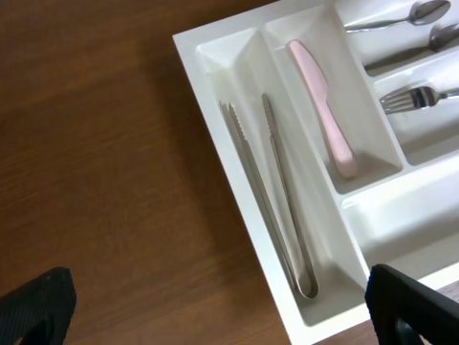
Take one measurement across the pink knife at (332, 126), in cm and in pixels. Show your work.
Real span ~ 17.2 cm
Edges: (299, 42), (352, 177)
Apparent span = sqrt((352 - 299)**2 + (177 - 42)**2) = 145 px
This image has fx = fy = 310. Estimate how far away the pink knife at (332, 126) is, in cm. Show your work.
Depth = focal length * real span / apparent span = 310 * 17.2 / 145 = 36.8 cm
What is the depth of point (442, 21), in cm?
39.3
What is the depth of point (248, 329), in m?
0.33
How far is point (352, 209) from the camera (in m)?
0.35
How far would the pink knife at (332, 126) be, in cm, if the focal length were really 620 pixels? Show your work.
Depth = focal length * real span / apparent span = 620 * 17.2 / 145 = 73.5 cm
